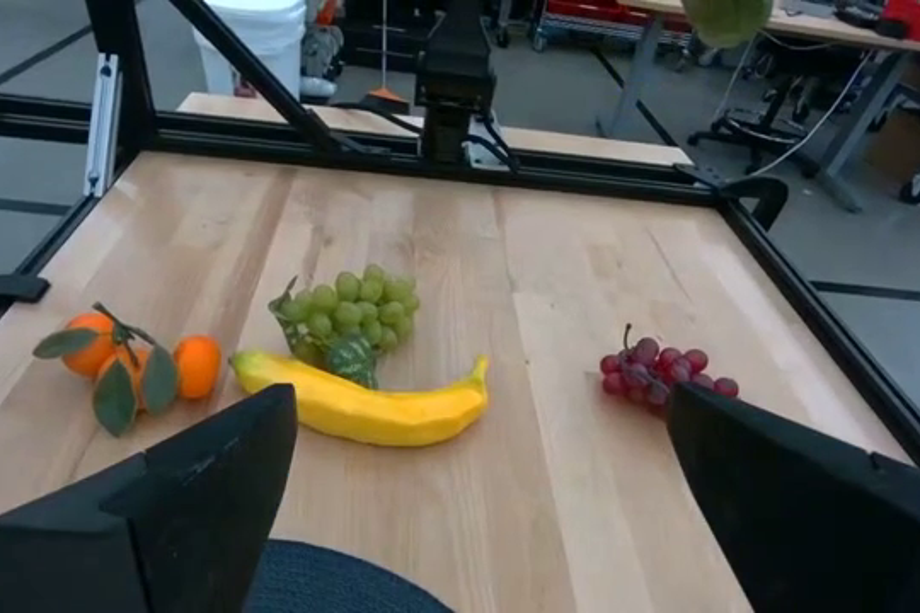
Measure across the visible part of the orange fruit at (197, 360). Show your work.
Physical span ≈ 4.2 cm
Edge pixels: (197, 336), (197, 397)
Span in the image = 397 − 336 = 61 px
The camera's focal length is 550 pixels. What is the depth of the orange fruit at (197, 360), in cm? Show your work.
Distance from the camera = focal length × physical span / span in the image = 550 × 4.2 / 61 = 37.9 cm
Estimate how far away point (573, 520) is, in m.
0.355
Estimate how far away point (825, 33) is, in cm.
224.1
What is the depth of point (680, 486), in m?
0.384
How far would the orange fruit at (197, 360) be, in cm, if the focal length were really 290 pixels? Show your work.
Distance from the camera = focal length × physical span / span in the image = 290 × 4.2 / 61 = 20.0 cm
